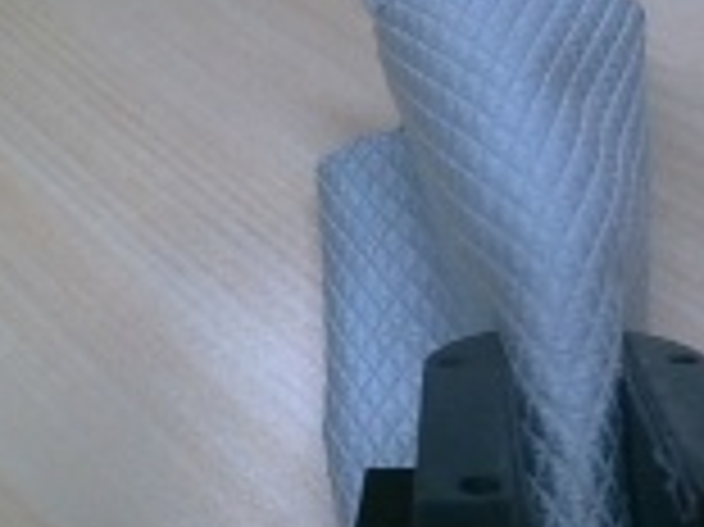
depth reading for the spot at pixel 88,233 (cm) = 16.0
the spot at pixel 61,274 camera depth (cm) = 15.6
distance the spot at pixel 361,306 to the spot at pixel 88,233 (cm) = 5.5
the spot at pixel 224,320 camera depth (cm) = 14.8
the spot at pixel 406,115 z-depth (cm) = 12.6
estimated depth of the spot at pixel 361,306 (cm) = 12.5
